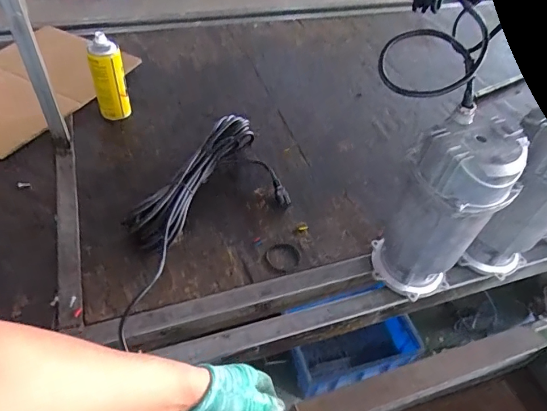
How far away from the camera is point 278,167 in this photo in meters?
0.92

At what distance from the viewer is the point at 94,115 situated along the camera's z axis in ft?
3.37

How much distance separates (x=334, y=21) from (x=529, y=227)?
101.4cm

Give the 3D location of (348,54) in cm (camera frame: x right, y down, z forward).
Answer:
(22.6, -45.9, 130.1)

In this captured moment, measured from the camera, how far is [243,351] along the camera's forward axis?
646 mm

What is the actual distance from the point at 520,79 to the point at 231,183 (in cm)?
93.7

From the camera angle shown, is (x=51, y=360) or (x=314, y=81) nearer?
(x=51, y=360)

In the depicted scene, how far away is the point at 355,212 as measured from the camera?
0.85 m

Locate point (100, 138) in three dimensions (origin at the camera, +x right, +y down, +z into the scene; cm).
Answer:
(-40.6, -15.7, 100.4)

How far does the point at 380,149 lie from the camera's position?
104.0cm

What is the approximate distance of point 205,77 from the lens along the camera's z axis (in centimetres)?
111.6

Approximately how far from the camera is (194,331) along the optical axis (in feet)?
2.21

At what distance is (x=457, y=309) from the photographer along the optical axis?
5.598 ft

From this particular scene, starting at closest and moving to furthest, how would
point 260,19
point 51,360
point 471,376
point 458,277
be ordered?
point 51,360 < point 471,376 < point 458,277 < point 260,19

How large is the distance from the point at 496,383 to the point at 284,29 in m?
1.14

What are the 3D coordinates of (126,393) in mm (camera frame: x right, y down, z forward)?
(-135, 173, 395)

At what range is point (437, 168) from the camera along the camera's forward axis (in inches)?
21.17

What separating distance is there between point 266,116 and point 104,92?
0.38 meters

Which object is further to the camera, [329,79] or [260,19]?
[260,19]

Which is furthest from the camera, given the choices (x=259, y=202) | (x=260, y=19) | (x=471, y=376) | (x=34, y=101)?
(x=260, y=19)

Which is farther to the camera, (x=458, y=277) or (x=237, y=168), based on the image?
(x=237, y=168)

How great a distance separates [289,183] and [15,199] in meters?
0.54

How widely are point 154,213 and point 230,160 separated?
216mm
